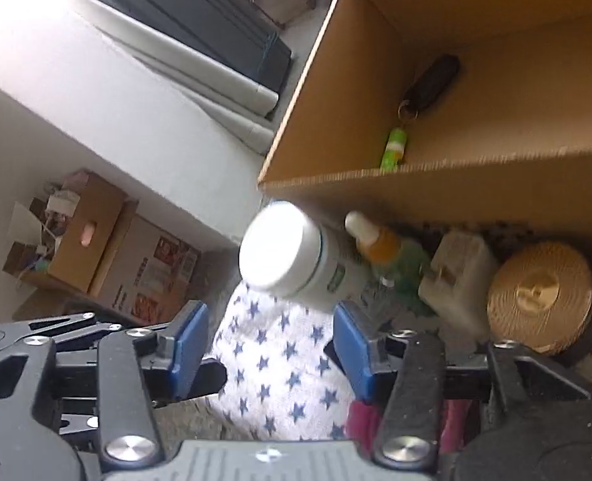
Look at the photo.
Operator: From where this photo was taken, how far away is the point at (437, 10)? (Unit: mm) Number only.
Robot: 358
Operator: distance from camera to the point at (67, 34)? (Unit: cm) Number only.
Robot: 99.8
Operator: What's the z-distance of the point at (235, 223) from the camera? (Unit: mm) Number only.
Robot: 1342
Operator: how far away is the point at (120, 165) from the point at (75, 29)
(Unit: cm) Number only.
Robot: 38.5
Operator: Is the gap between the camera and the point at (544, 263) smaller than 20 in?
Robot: yes
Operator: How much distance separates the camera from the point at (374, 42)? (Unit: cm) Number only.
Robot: 38.6
